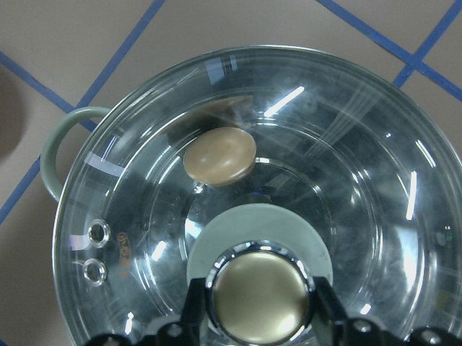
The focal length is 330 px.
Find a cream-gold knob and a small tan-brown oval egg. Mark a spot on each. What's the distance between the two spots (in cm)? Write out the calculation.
Cream-gold knob: pixel (258, 297), depth ≈ 13.0 cm
Small tan-brown oval egg: pixel (219, 156), depth ≈ 25.4 cm
Gap across the image ≈ 6.4 cm
Depth gap = 25.4 - 13.0 = 12.4 cm
Total distance = √(gap across the image² + depth gap²) = √(6.4² + 12.4²) = 14.0 cm
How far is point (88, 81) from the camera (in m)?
0.340
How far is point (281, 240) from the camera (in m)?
0.149
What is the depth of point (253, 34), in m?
0.331
